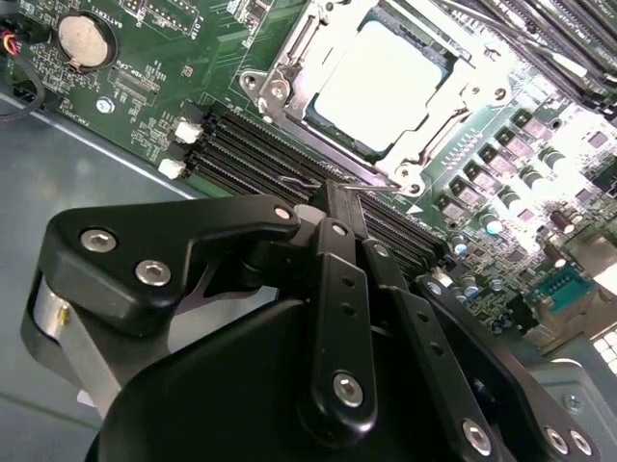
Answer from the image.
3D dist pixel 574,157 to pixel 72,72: 23.5 cm
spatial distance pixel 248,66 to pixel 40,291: 12.6 cm
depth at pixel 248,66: 16.6 cm
